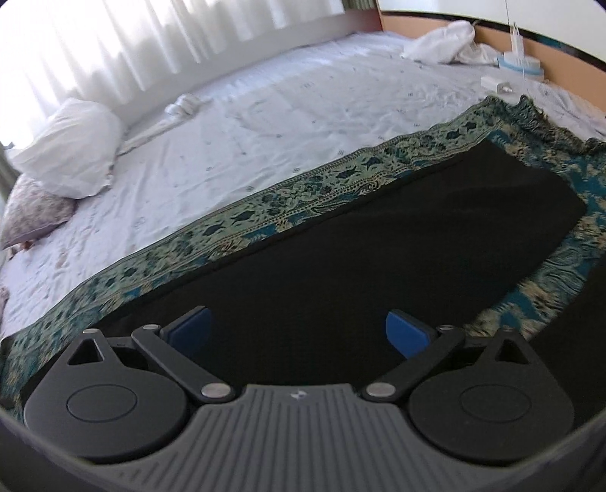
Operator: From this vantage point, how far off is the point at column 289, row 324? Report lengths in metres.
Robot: ~0.273 metres.
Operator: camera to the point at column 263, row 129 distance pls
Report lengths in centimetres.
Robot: ~60.4 centimetres.
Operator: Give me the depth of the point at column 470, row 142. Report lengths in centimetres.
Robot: ~36.9 centimetres.
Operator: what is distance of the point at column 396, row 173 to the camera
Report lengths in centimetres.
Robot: ~38.4 centimetres.
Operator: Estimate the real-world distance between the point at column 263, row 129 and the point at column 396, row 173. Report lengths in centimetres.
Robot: ~34.9 centimetres.
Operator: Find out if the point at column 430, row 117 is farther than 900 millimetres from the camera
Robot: Nope.
